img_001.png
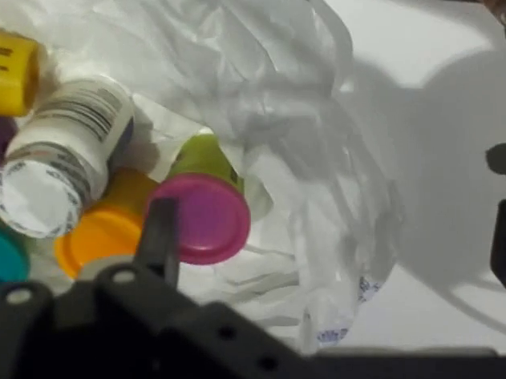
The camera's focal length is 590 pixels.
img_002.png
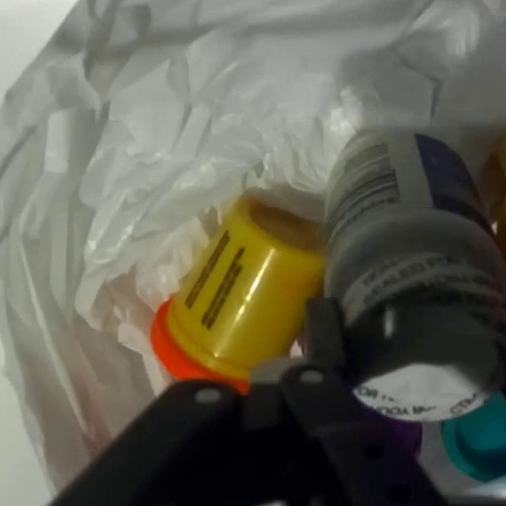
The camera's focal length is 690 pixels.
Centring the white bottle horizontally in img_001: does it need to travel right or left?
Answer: right
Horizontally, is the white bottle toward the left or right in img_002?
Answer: right
